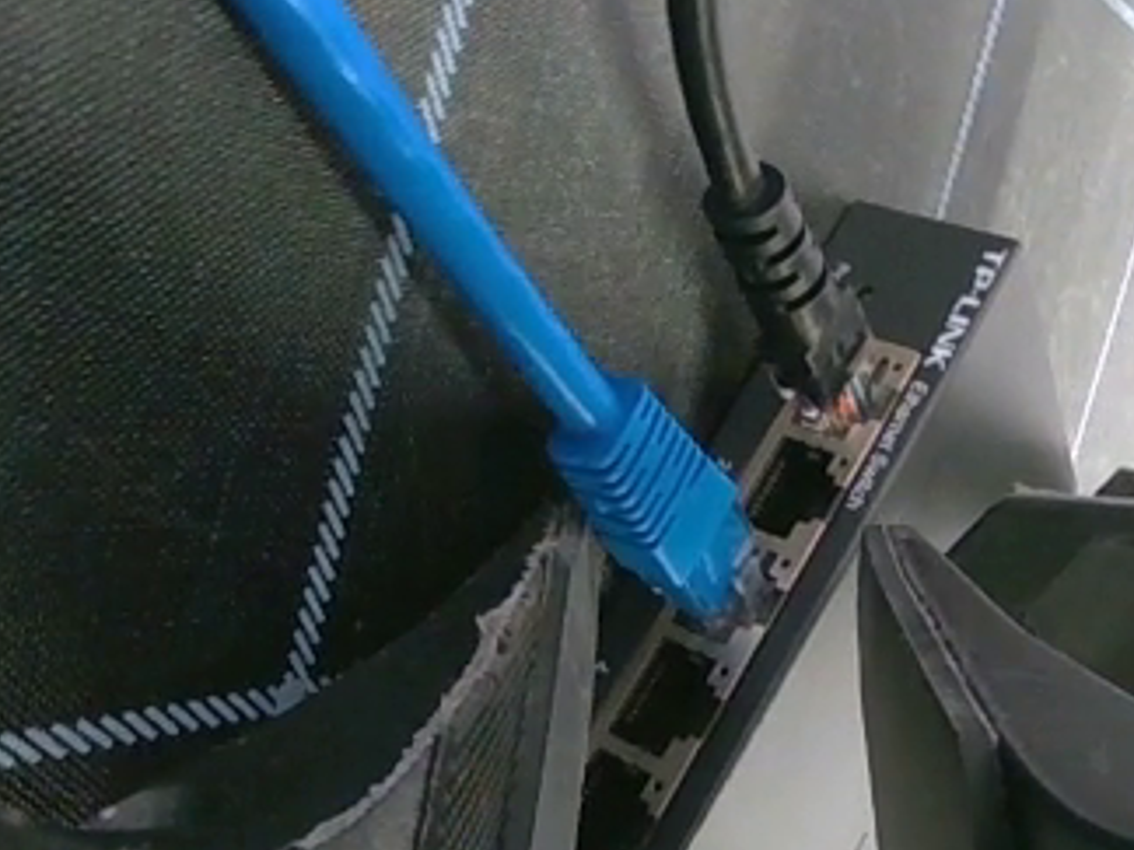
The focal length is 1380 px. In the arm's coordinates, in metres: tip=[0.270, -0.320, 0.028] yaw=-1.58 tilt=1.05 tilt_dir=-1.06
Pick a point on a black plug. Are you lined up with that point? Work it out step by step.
Black plug: at (806, 313)
Going straight down, the gripper lands at: (715, 558)
Error right in the image ≈ 0.019 m
Error up in the image ≈ 0.022 m
Image right, in the arm's axes = (cos(yaw), sin(yaw)) = (cos(-1.58), sin(-1.58)) = (-0.009, -1.000)
Image up, in the arm's axes = (-sin(yaw), cos(yaw)) = (1.000, -0.009)
Move = error right × image right + error up × image up = 0.019 × (-0.009, -1.000) + 0.022 × (1.000, -0.009) = (0.022, -0.019) m
Target = tip + move = (0.270, -0.320) + (0.022, -0.019) = (0.292, -0.339) m
Distance to move = √(0.022² + (-0.019)²) = 0.029 m
Lined up (within 0.02 m)? 0.029 ≥ 0.02, so no
